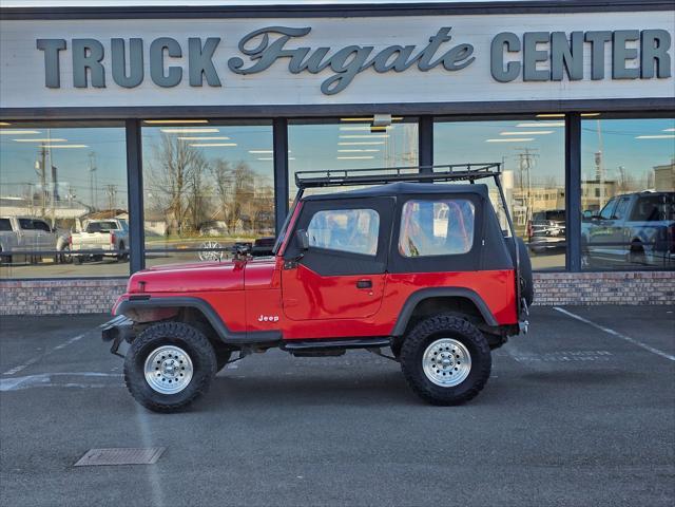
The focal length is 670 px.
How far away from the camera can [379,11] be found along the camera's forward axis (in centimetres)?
1146

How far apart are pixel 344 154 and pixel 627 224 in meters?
5.59

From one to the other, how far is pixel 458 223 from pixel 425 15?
6.22 meters

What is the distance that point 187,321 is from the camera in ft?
22.0

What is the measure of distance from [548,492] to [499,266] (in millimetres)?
2561

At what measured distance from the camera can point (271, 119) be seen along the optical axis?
12.5 m

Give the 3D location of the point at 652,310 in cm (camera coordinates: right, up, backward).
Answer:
(560, -100, -1186)

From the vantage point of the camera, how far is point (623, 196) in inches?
502

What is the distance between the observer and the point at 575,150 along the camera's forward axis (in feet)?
40.9

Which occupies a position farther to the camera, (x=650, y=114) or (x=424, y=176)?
(x=650, y=114)

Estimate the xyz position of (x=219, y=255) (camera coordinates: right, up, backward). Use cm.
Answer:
(-223, -3, -1266)

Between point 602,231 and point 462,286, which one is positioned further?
point 602,231

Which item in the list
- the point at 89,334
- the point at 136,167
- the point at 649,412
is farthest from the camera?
the point at 136,167

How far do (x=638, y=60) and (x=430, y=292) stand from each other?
7.64 meters

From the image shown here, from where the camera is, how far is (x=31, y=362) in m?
8.56

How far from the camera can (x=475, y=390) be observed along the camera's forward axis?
6.35 metres

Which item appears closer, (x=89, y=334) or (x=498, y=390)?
(x=498, y=390)

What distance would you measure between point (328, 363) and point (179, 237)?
17.8 feet

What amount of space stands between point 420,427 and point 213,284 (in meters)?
2.37

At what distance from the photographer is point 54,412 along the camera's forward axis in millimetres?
6406

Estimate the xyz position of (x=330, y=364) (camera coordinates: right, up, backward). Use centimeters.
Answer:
(-9, -138, -827)

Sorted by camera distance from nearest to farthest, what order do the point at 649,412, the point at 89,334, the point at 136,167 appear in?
the point at 649,412 < the point at 89,334 < the point at 136,167

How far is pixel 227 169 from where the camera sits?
12805 millimetres
